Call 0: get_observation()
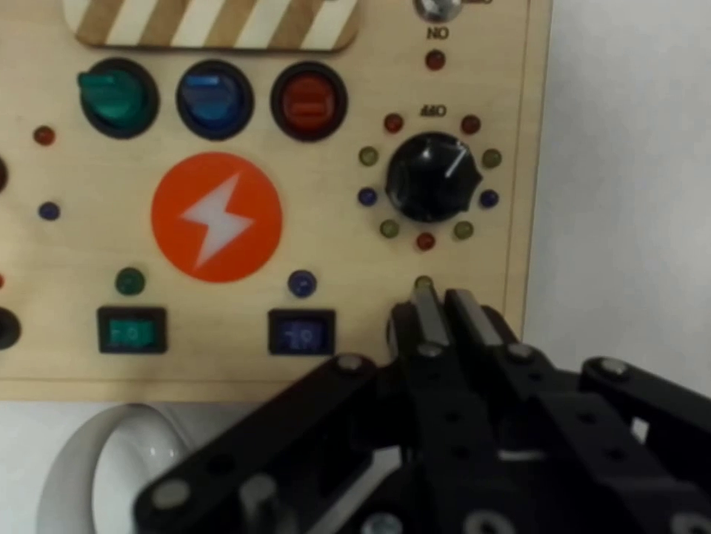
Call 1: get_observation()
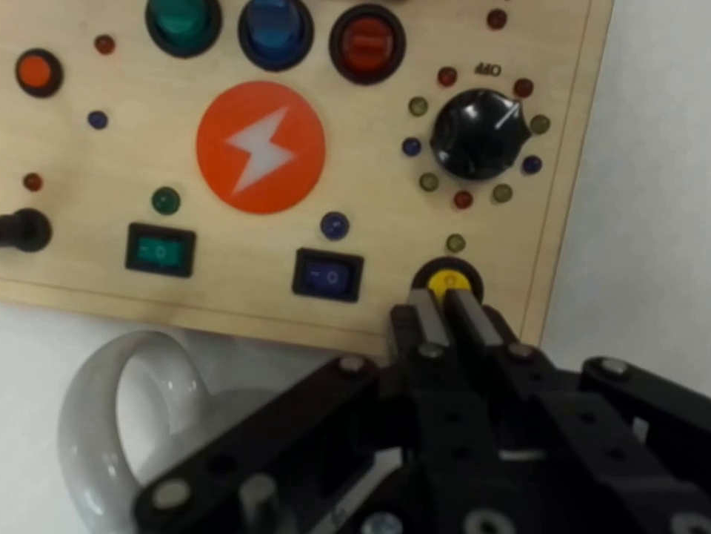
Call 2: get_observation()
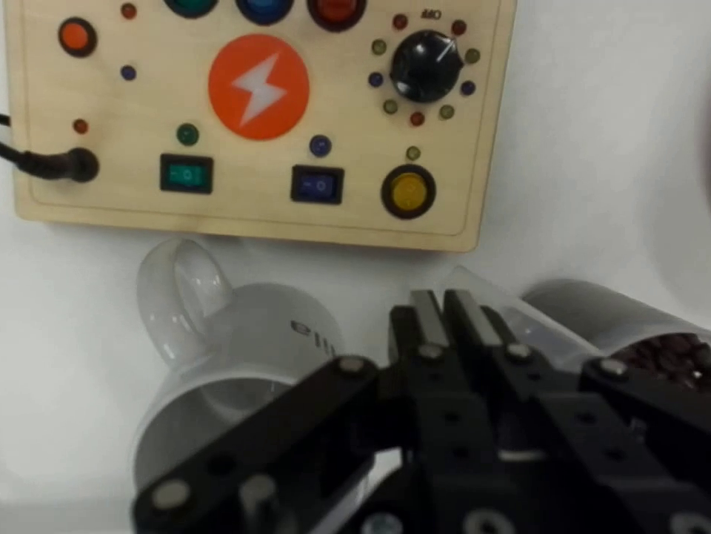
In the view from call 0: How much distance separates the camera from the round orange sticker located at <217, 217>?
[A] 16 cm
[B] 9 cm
A
